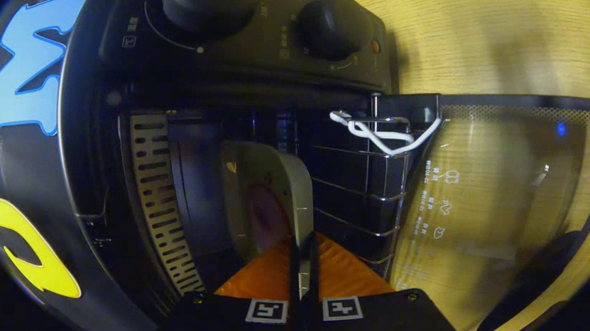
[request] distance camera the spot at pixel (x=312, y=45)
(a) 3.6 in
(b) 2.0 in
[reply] a
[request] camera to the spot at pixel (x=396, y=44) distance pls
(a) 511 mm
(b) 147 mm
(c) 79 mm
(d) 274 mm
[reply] b
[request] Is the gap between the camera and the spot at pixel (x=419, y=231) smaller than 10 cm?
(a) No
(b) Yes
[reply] a
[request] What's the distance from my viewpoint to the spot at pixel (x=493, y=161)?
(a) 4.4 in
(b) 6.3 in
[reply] a
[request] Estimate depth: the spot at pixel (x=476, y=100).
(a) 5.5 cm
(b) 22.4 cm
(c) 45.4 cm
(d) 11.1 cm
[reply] d
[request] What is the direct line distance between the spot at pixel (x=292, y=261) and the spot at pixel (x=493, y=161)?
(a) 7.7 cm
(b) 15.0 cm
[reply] b
